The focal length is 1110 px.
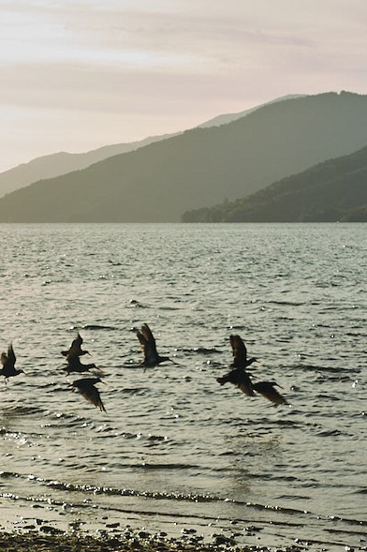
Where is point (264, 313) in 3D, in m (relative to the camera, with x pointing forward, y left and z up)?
(58.64, -4.25, -1.98)

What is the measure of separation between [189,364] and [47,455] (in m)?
15.2

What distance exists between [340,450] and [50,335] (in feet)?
89.5

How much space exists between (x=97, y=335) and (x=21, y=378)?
1546cm

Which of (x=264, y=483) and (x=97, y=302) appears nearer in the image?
(x=264, y=483)

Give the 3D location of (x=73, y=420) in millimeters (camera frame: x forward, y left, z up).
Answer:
(26340, 2626, -3439)

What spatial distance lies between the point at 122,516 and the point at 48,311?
45541mm

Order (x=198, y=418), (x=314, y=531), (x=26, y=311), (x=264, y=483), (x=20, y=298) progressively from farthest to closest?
(x=20, y=298), (x=26, y=311), (x=198, y=418), (x=264, y=483), (x=314, y=531)

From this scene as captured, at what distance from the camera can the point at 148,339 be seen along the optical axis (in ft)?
80.4

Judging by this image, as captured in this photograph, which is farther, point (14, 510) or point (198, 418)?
point (198, 418)

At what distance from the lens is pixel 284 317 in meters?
56.4

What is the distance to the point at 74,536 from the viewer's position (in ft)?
51.3

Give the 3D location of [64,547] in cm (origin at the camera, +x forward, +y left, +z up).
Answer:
(1476, 161, -366)

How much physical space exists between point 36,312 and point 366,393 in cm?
3384

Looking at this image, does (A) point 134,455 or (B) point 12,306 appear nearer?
(A) point 134,455

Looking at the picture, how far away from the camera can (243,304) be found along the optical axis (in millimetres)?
65514

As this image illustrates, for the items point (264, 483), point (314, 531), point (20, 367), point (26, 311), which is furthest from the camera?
point (26, 311)

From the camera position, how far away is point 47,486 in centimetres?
1953

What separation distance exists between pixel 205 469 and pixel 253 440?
9.47ft

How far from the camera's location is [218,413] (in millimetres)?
27003

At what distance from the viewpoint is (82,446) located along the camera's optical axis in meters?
23.2

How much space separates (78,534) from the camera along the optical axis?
15820 mm

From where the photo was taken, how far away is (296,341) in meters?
44.7
